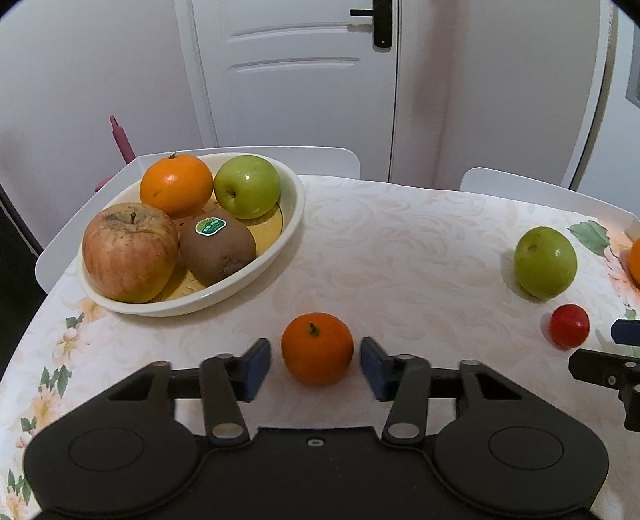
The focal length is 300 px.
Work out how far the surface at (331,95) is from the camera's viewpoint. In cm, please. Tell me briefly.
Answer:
96.0 cm.
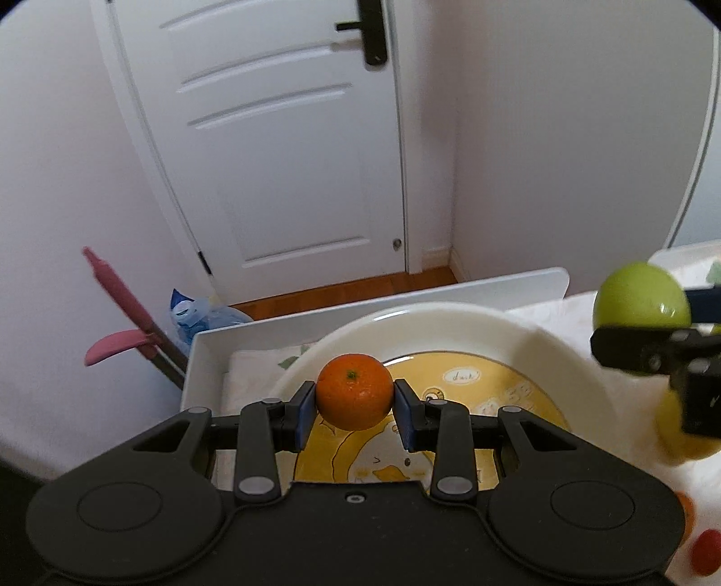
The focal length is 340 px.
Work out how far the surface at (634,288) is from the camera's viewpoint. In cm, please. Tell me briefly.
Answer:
10.4 cm.
